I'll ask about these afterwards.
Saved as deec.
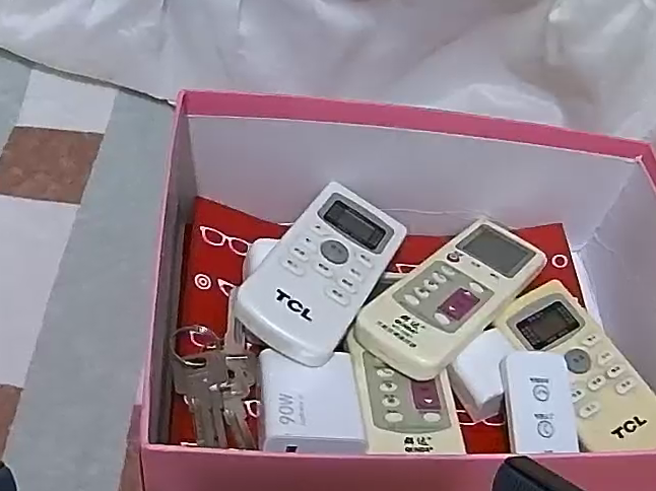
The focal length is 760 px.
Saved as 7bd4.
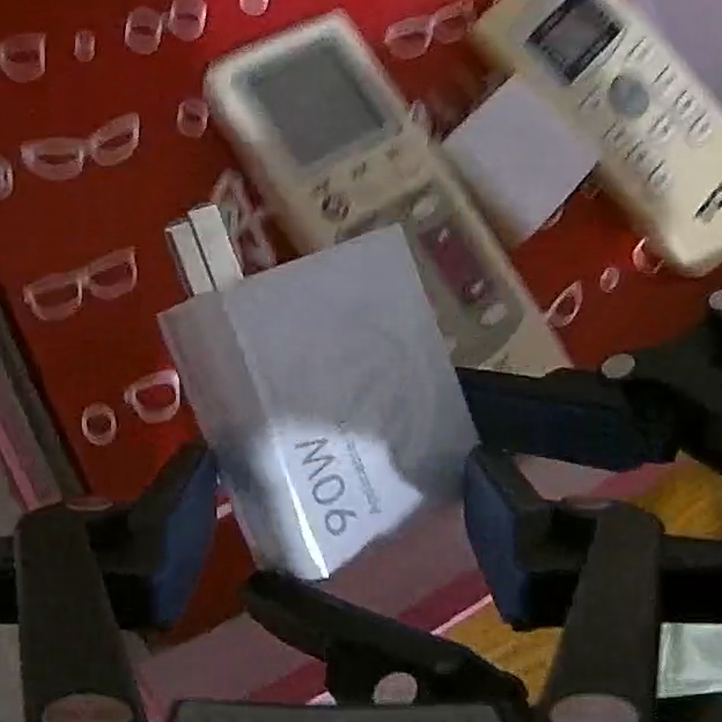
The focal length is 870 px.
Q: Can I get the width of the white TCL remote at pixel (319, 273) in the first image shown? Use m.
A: 0.055 metres
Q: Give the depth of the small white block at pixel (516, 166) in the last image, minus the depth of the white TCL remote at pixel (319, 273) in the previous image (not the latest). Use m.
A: -0.121 metres
